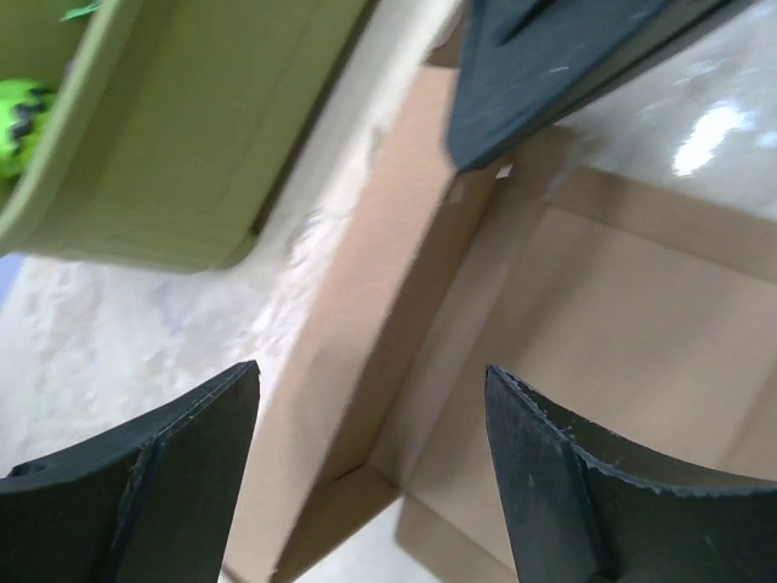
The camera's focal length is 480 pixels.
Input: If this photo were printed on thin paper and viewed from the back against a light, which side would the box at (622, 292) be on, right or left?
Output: Left
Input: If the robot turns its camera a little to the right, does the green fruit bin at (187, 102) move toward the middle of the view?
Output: No
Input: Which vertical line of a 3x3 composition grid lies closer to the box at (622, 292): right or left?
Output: Right
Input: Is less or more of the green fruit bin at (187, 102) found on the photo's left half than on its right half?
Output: More
